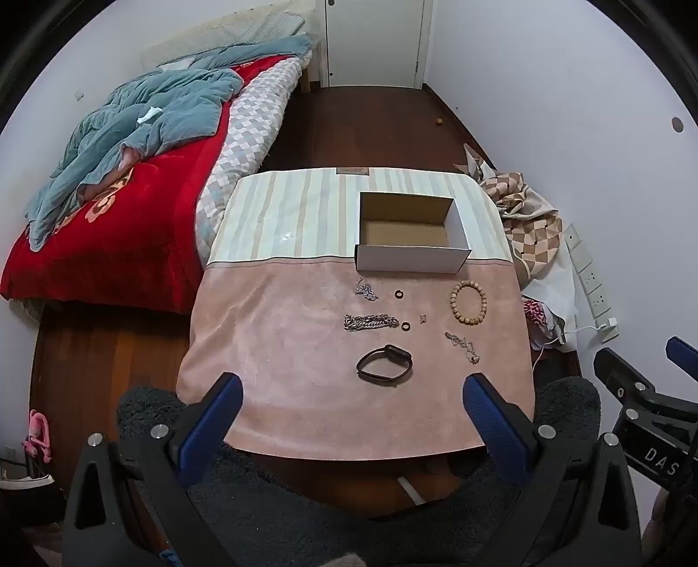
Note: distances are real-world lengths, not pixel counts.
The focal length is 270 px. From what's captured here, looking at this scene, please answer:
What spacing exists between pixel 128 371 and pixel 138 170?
749 millimetres

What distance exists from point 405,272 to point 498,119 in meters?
1.263

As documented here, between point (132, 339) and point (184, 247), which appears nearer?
point (184, 247)

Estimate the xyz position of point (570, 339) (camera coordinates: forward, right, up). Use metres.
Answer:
(0.648, 0.714, -0.139)

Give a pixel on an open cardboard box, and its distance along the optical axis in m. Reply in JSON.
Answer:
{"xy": [410, 257], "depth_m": 0.406}

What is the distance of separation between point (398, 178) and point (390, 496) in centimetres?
84.6

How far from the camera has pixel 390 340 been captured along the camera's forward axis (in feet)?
1.273

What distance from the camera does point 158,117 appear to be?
55.4cm

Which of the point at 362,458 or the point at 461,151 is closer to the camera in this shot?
the point at 362,458

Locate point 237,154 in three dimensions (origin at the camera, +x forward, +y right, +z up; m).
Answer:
(0.594, -0.303, 0.380)

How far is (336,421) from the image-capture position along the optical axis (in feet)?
1.095

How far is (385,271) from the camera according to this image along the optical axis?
0.441 meters

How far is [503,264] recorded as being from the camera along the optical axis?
0.454m

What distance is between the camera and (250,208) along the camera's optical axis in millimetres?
511

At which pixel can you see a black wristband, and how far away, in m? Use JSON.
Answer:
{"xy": [384, 364], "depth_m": 0.372}

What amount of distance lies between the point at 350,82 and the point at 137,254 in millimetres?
2331

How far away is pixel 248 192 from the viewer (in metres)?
0.535

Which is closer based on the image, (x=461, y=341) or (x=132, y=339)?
(x=461, y=341)

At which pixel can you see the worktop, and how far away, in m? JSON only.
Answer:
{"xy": [279, 393], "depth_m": 0.349}

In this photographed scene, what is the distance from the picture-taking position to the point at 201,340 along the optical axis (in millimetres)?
368
